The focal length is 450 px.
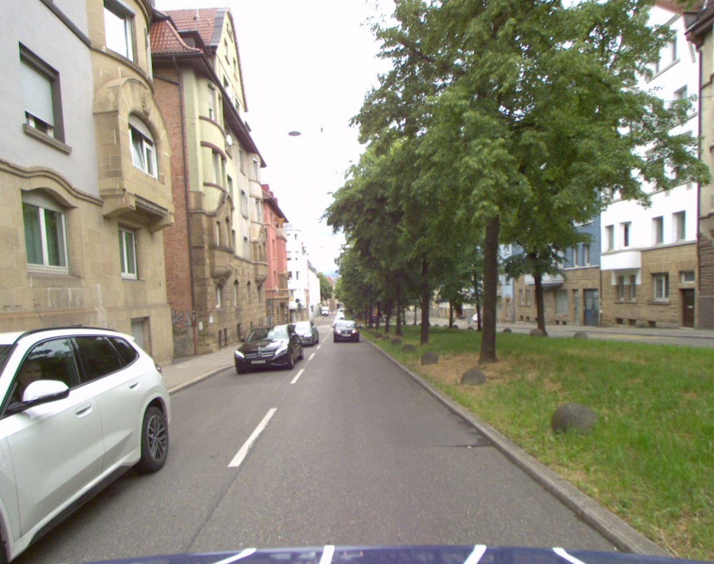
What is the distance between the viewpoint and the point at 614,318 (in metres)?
27.9

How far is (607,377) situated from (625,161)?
3.98m

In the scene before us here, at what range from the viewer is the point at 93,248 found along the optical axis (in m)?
12.0

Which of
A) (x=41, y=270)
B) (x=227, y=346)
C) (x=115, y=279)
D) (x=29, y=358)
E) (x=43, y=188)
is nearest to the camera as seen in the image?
(x=29, y=358)

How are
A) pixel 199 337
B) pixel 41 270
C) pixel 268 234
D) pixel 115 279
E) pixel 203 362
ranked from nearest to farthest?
1. pixel 41 270
2. pixel 115 279
3. pixel 203 362
4. pixel 199 337
5. pixel 268 234

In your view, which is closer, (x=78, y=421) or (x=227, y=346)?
(x=78, y=421)

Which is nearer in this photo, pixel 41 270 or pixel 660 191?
pixel 41 270

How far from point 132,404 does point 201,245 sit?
727 inches

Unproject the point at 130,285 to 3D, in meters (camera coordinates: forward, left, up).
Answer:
(13.94, 7.31, -0.12)

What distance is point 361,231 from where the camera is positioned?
1790 centimetres

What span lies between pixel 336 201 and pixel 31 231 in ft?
32.5

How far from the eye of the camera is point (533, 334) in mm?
12132

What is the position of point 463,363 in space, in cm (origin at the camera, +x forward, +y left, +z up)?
(869, -202, -160)

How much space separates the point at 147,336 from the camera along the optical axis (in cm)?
1483

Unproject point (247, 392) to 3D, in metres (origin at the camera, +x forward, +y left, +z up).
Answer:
(10.20, 2.62, -2.63)

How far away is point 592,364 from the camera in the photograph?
737 centimetres

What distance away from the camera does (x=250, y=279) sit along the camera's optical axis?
32.3m

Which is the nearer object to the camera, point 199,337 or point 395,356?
point 395,356

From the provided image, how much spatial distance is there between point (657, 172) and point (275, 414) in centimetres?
933

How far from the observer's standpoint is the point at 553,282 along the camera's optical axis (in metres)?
38.9

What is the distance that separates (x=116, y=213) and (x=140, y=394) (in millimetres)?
9792

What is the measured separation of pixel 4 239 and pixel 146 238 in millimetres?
6710

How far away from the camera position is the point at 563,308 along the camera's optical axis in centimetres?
3700
